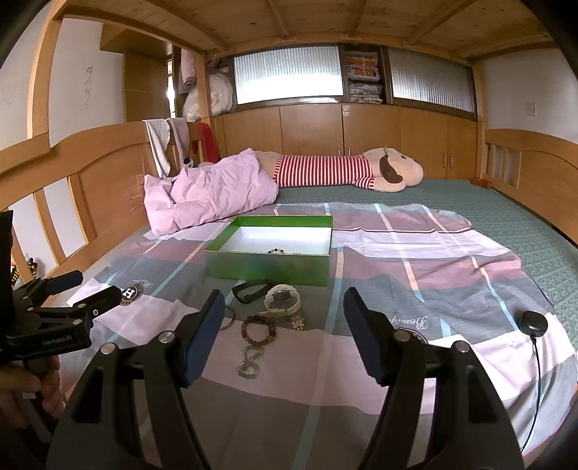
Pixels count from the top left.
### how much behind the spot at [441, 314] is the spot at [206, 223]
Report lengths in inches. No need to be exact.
about 19in

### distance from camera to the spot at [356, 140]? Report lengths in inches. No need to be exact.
about 49in

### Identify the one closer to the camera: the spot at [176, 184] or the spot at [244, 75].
the spot at [176, 184]

